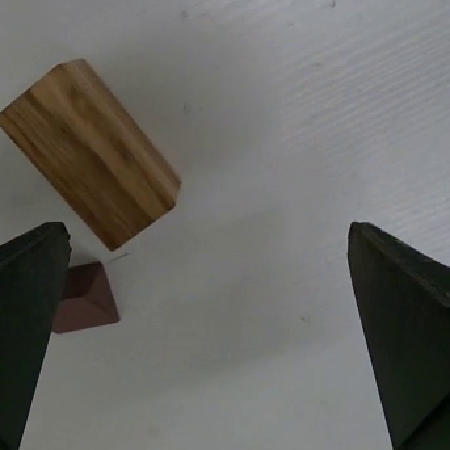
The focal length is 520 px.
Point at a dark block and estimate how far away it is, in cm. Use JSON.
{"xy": [87, 306], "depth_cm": 19.6}
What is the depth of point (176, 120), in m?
0.193
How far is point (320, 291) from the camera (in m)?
0.213
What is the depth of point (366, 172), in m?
0.199
